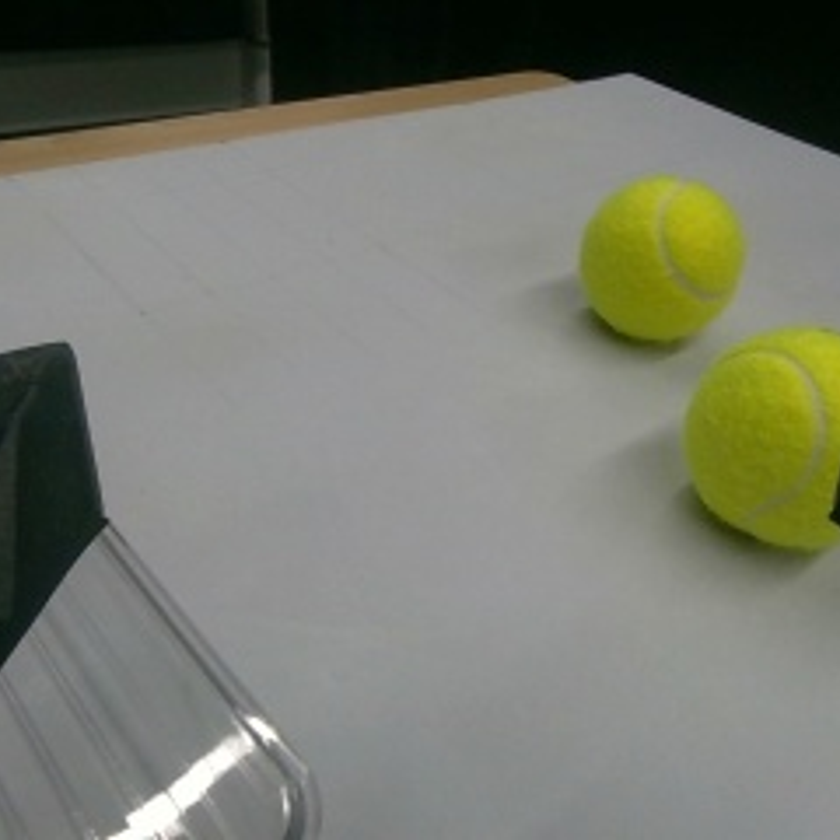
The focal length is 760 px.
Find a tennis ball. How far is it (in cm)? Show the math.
Location: (771, 411)
Edges: (755, 533), (784, 332)
Span in pixels = √((784 − 755)² + (533 − 332)²) = 203 px
Actual span ≈ 5.9 cm
Depth = focal length × actual span ÷ span in pixels = 760 × 5.9 ÷ 203 = 22.1 cm
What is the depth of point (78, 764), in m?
0.163
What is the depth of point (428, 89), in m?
0.624
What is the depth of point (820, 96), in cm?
76.2
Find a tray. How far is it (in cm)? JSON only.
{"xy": [120, 743], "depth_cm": 16.7}
